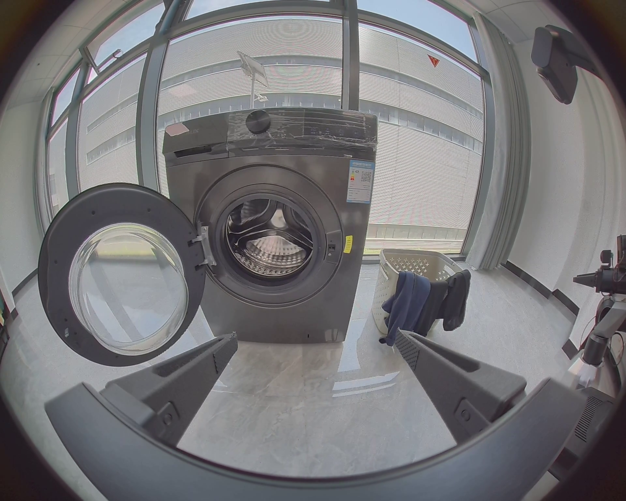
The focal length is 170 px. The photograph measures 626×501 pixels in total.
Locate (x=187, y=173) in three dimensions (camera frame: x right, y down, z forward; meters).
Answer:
(-0.345, -0.212, 0.377)

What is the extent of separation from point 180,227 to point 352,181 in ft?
1.522

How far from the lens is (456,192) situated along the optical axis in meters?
1.243

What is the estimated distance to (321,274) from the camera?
0.533m

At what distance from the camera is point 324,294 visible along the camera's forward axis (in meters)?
0.562

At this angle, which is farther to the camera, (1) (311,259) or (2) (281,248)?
(2) (281,248)

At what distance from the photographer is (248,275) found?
0.572 metres

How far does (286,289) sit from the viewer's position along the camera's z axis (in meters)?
0.552

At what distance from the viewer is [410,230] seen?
4.516 ft

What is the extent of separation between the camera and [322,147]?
0.373 meters

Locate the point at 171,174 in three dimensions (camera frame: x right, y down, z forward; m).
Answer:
(-0.402, -0.216, 0.373)

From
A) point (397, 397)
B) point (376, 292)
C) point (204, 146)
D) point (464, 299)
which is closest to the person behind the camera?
point (204, 146)

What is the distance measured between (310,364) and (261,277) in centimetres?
40.3

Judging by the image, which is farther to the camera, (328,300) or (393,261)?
(393,261)

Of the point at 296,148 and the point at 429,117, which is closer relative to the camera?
the point at 296,148

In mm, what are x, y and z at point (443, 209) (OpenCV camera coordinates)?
(1225, -379, 1308)

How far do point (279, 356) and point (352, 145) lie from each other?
78.5cm

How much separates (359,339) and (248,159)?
32.29 inches

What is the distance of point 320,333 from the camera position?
0.650 m

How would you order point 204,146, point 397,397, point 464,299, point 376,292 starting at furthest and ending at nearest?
point 376,292 > point 464,299 > point 397,397 > point 204,146

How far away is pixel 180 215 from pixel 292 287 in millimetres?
394

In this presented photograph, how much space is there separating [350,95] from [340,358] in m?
1.401

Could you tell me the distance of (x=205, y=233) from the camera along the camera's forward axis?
459 millimetres
